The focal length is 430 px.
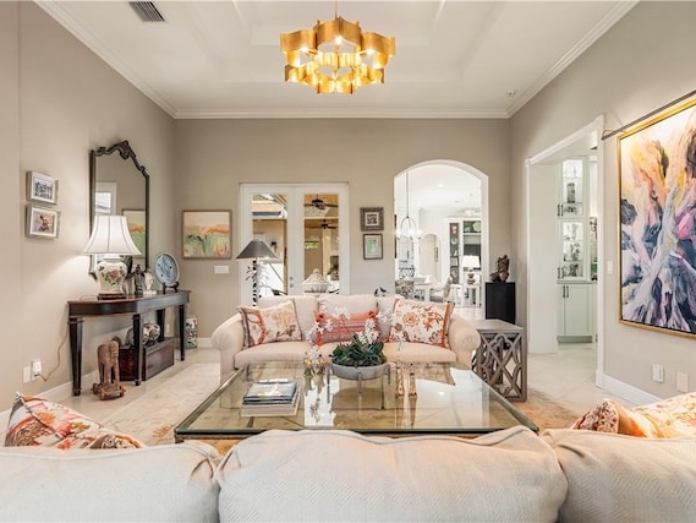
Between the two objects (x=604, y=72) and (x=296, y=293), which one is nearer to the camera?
(x=604, y=72)

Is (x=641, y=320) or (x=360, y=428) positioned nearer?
(x=360, y=428)

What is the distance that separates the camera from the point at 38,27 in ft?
11.0

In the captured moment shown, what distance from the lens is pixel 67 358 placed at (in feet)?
12.1

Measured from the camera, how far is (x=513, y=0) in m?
3.40

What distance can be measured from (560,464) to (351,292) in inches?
206

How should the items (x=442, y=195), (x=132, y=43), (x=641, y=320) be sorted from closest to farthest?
(x=641, y=320), (x=132, y=43), (x=442, y=195)

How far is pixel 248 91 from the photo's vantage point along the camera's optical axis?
5.12 meters

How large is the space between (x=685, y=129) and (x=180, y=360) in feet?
16.8

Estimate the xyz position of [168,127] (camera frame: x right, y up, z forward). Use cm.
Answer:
(-236, 175, 569)

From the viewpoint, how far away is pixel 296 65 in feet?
10.5

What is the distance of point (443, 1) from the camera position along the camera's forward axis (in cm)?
361

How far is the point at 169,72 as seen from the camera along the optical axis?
15.3 feet

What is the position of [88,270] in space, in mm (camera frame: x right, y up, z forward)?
(-2383, -78, 3979)

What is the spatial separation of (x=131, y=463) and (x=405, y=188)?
990 cm

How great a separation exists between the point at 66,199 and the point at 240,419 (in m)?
2.87

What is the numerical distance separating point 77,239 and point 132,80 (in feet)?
6.53

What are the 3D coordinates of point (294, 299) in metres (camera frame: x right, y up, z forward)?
(-0.49, -0.34, 3.94)

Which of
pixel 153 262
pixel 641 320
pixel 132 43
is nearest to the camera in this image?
pixel 641 320

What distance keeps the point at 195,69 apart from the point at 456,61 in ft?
9.22

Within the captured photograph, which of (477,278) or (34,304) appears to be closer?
(34,304)

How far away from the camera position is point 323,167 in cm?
586

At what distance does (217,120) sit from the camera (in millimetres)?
5864
